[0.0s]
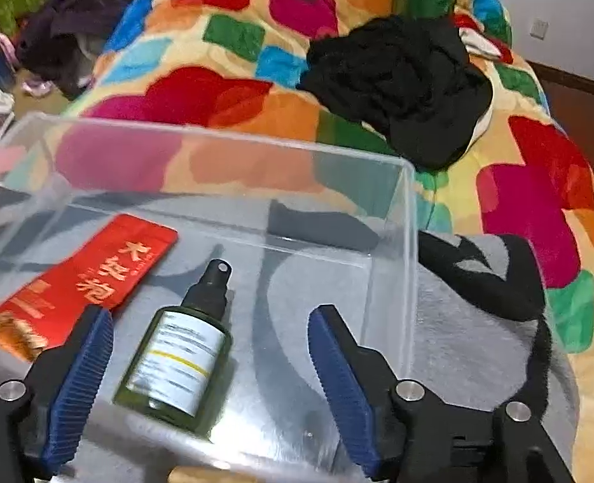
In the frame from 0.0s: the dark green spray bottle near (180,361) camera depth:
15.4 cm
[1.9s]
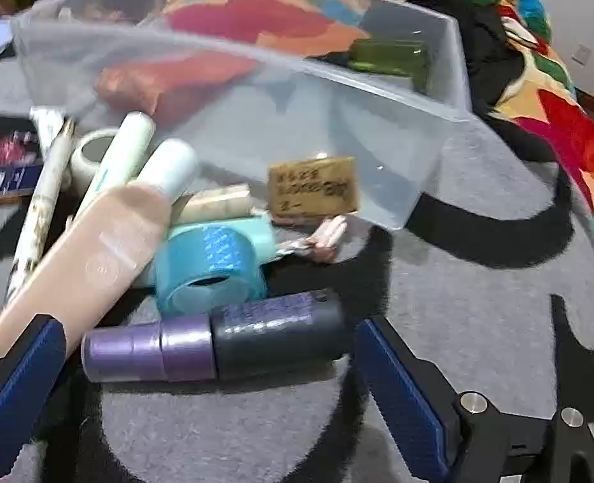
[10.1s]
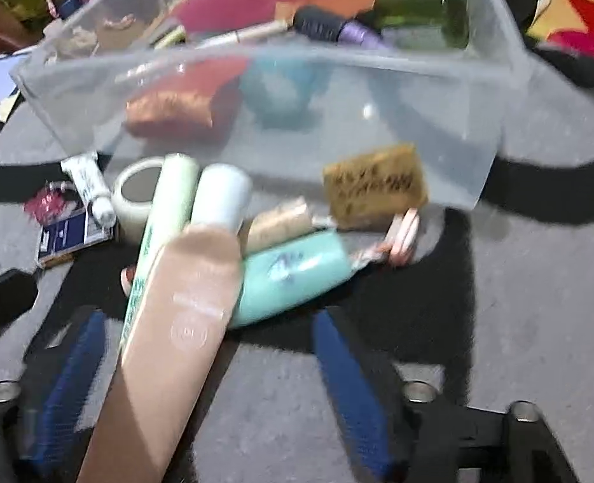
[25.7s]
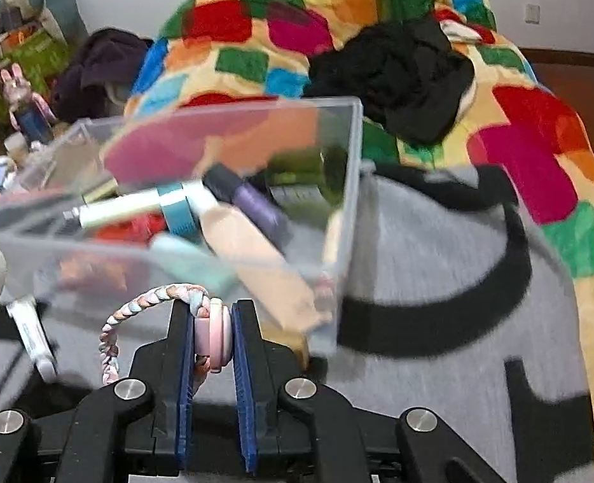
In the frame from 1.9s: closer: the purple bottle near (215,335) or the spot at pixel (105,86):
The purple bottle near (215,335)
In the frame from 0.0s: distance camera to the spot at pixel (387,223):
22.0 cm
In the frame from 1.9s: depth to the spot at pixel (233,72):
15.7 cm
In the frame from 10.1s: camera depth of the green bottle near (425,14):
19.2 cm
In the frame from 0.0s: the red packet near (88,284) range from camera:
20.6 cm
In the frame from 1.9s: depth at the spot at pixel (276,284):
16.2 cm
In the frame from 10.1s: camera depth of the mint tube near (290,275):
13.9 cm
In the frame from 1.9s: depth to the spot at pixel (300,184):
17.1 cm
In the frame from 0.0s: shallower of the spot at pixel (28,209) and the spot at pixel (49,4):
The spot at pixel (28,209)
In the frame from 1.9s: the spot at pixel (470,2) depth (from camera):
66.0 cm
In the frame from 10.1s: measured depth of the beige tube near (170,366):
12.0 cm
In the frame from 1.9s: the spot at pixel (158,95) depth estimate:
18.1 cm
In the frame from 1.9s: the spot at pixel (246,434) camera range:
12.1 cm
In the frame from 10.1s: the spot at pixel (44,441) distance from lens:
5.9 cm
